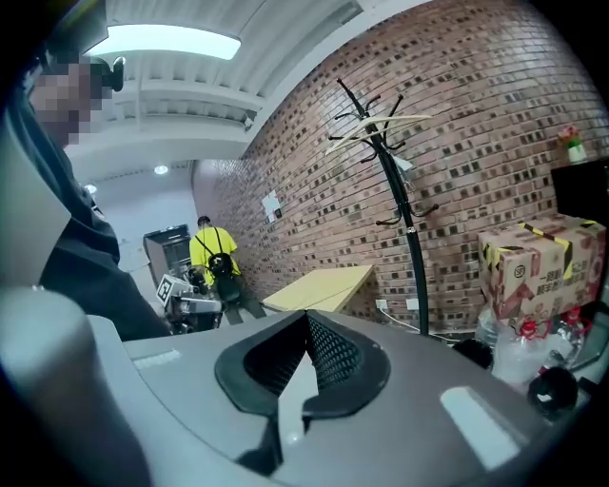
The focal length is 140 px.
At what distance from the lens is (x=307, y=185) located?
120.2 centimetres

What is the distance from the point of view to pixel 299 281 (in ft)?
3.997

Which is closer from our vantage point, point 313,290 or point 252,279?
point 313,290

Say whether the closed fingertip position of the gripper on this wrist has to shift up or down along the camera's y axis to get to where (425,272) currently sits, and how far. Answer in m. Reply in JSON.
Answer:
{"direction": "down", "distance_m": 0.146}

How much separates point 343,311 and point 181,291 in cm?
134.5

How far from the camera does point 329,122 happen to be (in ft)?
2.941

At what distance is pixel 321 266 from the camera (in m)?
1.347

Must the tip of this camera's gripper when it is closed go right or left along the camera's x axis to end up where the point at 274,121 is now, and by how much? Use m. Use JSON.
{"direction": "left", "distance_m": 0.334}

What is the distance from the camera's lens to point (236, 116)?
1.476 metres

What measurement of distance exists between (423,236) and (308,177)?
0.968 m

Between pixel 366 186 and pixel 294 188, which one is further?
pixel 294 188

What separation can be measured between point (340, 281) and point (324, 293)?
0.162 metres

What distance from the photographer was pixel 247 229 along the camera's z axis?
2.209 meters

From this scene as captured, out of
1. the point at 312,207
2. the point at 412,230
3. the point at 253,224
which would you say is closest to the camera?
the point at 412,230

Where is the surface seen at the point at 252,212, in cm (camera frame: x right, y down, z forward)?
(-77.6, -41.1, 197.0)

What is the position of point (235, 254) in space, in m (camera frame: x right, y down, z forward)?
(-1.579, 0.295, 2.990)

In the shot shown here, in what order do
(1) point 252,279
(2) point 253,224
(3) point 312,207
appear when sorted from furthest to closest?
(1) point 252,279 > (2) point 253,224 > (3) point 312,207

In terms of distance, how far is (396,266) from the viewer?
0.877 metres

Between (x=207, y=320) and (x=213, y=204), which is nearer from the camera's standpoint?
(x=207, y=320)

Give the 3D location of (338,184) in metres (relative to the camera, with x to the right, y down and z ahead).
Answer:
(0.234, -0.424, 1.011)

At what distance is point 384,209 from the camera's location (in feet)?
2.759

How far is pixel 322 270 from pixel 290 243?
479 mm

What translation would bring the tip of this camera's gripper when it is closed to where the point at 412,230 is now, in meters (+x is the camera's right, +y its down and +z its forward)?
(0.461, -0.098, 0.430)

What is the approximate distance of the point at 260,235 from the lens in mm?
1981

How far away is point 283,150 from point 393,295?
5.257 ft

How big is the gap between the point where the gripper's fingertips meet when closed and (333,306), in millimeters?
597

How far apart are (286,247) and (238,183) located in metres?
1.403
